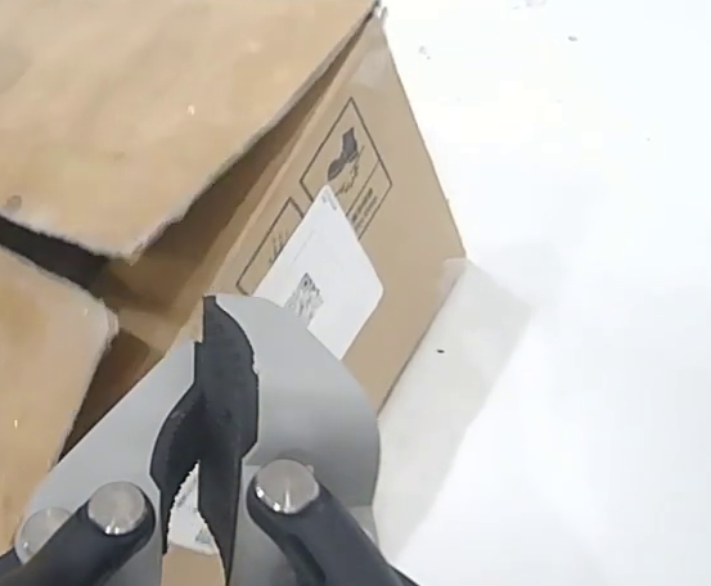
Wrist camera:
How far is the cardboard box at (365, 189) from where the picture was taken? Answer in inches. Around 9.4in
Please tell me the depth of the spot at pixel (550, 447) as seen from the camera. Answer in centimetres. Around 28.8cm
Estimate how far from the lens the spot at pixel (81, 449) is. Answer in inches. Around 3.5in
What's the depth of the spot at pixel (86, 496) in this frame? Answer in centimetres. Around 8.1cm
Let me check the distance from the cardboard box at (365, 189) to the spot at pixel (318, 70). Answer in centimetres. Around 5.0cm
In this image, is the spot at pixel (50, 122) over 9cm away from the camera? Yes
